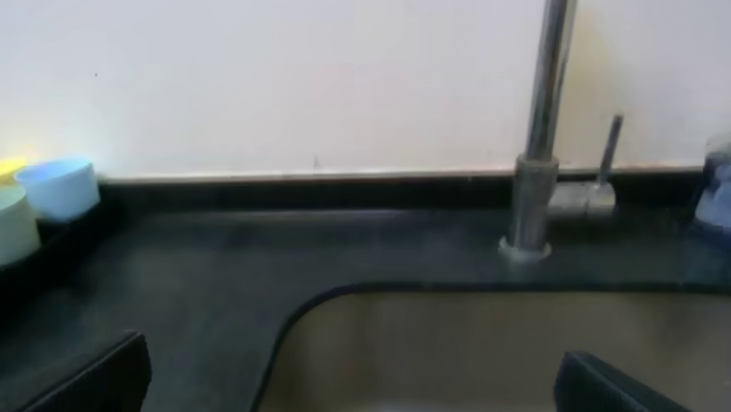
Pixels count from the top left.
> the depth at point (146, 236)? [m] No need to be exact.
I'd estimate 0.48 metres.
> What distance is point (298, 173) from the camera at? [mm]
Maybe 502 millimetres.
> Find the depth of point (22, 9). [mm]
Its depth is about 442 millimetres.
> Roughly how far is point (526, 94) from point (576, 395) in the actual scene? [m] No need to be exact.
0.42 metres or so.
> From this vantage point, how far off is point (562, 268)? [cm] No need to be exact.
About 38 centimetres from the camera.
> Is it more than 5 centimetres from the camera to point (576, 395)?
Yes.
